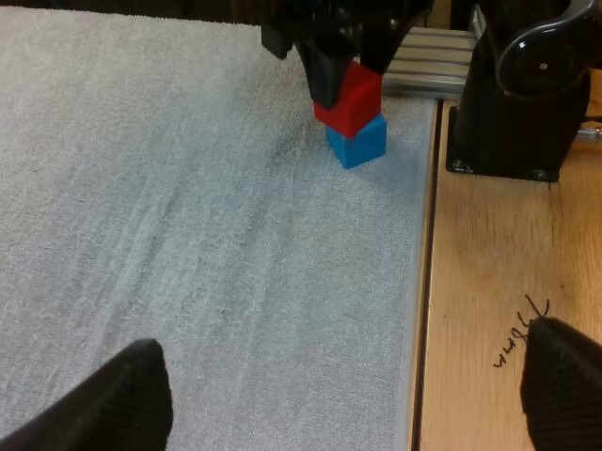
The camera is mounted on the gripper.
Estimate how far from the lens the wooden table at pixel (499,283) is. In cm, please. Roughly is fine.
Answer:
43
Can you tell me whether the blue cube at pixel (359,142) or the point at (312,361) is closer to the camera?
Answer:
point at (312,361)
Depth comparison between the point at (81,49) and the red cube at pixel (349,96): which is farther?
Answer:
point at (81,49)
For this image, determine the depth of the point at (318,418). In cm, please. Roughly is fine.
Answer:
38
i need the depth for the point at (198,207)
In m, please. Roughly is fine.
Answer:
0.49
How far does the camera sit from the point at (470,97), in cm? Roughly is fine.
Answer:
45
